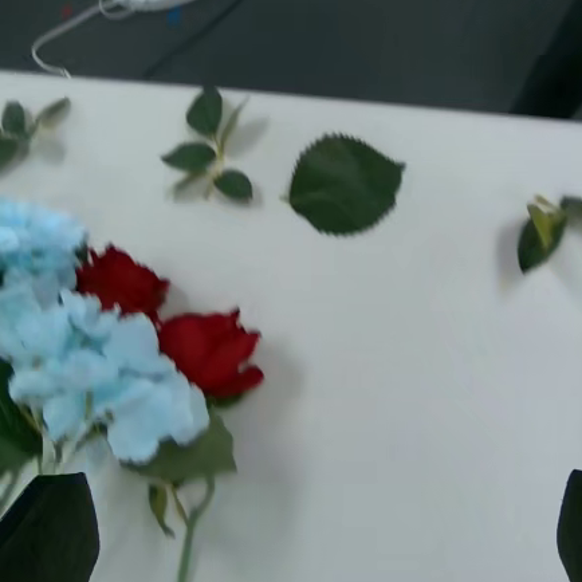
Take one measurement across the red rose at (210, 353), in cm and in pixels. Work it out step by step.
Real size ≈ 5.7 cm
Edges: (207, 316), (214, 396)
Size in the image = sqrt((214 - 207)^2 + (396 - 316)^2) = 80 px
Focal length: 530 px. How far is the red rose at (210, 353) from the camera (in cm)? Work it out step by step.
Depth = focal length * real size / size in the image = 530 * 5.7 / 80 = 37.8 cm
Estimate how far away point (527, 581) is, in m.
0.32
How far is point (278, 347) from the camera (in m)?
0.42
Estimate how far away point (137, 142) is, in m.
0.55
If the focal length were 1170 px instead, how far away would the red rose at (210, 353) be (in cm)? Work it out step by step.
Depth = focal length * real size / size in the image = 1170 * 5.7 / 80 = 83.4 cm
